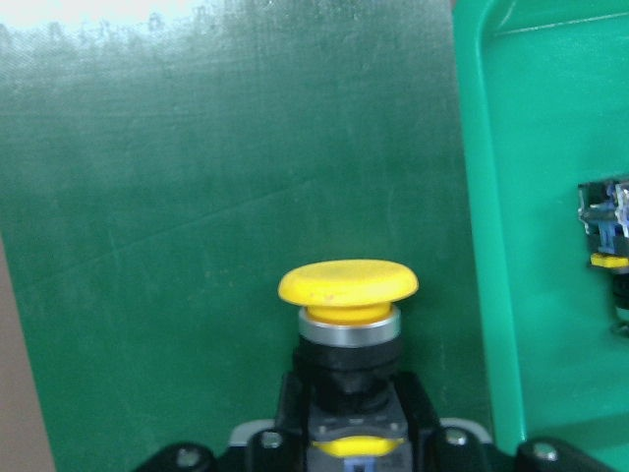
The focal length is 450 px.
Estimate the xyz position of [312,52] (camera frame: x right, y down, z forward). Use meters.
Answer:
(-0.003, -0.056, 0.142)

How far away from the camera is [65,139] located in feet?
0.462

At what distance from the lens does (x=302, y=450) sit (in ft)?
0.365

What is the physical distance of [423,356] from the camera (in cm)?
15.6

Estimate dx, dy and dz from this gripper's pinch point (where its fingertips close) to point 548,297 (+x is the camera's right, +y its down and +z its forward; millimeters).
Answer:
(105, -27, 71)

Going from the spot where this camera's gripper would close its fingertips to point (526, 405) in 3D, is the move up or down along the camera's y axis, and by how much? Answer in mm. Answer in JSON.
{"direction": "down", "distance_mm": 30}

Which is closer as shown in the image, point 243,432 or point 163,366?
point 243,432

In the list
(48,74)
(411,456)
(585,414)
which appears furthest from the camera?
(585,414)

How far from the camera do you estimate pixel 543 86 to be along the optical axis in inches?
8.53

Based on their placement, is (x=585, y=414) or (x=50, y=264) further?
(x=585, y=414)

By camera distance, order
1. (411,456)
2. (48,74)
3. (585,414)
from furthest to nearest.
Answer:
1. (585,414)
2. (48,74)
3. (411,456)

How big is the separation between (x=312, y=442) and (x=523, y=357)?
15.8cm

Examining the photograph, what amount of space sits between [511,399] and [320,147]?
0.555ft

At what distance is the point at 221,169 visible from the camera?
0.144 metres

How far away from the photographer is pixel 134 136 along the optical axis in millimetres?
142

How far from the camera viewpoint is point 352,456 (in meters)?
0.118

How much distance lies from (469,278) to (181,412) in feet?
0.352

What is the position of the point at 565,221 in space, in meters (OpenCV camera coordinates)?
(0.122, -0.006, 0.226)

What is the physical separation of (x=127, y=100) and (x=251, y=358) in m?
0.092

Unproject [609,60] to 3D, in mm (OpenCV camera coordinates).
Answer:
(139, -83, 216)

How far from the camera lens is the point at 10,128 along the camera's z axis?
13.9 cm

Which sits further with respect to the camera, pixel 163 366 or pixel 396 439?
pixel 163 366

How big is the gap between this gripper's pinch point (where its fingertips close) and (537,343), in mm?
124

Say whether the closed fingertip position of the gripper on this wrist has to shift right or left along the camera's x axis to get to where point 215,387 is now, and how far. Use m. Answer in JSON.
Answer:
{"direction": "left", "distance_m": 0.046}

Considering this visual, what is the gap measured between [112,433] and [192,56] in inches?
4.97

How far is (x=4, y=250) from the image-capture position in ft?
0.469

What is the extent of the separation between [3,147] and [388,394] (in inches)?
5.53
